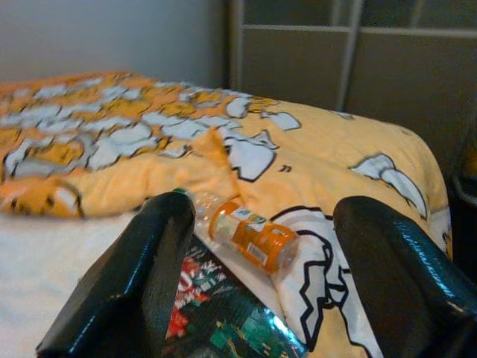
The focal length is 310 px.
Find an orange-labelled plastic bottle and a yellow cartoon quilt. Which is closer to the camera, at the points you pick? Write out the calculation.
Orange-labelled plastic bottle: pixel (269, 244), depth ≈ 31.9 cm
Yellow cartoon quilt: pixel (95, 143), depth ≈ 64.7 cm
Comparison: 31.9 < 64.7
Answer: orange-labelled plastic bottle
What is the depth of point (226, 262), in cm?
35.6
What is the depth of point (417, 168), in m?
0.627
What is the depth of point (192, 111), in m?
0.840
